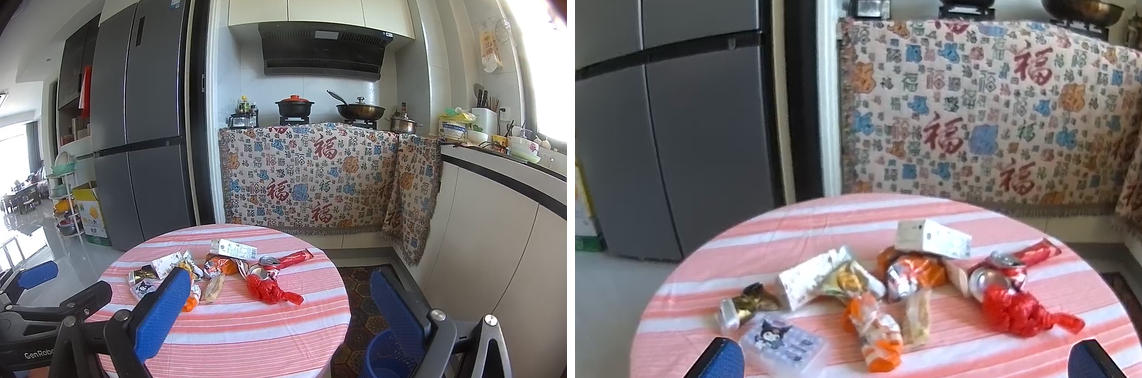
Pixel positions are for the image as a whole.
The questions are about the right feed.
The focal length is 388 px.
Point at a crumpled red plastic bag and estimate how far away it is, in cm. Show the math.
Pixel: (1023, 311)
Opposite edges: (1026, 337), (1037, 297)
Size in pixels = √((1037 - 1026)² + (337 - 297)²) = 41 px
Actual size ≈ 4.9 cm
Depth = focal length · actual size / size in pixels = 388 · 4.9 / 41 = 46.4 cm
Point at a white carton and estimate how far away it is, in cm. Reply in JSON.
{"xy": [931, 237], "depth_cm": 48.2}
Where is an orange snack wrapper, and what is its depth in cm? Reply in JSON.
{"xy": [878, 336], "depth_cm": 40.1}
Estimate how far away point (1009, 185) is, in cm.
119.4
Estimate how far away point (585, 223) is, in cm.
128.0
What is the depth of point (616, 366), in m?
0.918
